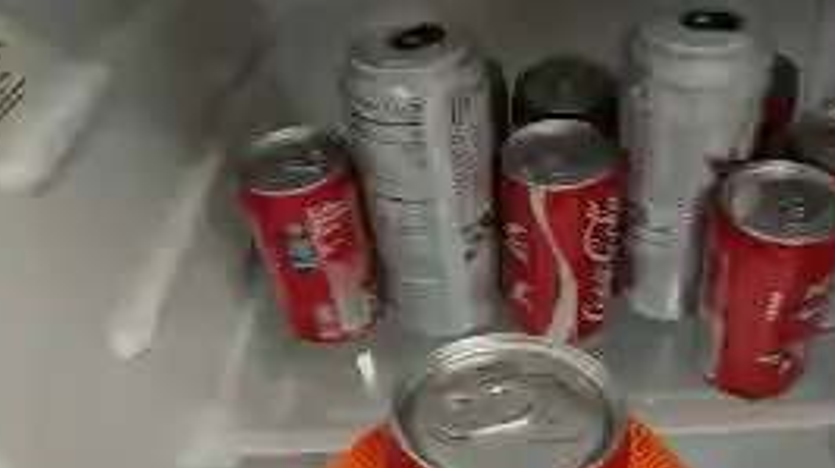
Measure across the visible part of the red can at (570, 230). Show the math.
Real size ≈ 5.1 cm
Edges: (506, 230), (619, 230)
Apparent size = 619 - 506 = 113 px
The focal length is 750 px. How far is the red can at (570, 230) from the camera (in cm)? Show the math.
Distance = focal length · real size / apparent size = 750 · 5.1 / 113 = 33.8 cm
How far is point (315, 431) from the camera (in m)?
0.350
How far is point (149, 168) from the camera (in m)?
0.323
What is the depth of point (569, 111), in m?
0.343
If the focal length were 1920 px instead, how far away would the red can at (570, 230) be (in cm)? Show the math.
Distance = focal length · real size / apparent size = 1920 · 5.1 / 113 = 86.7 cm
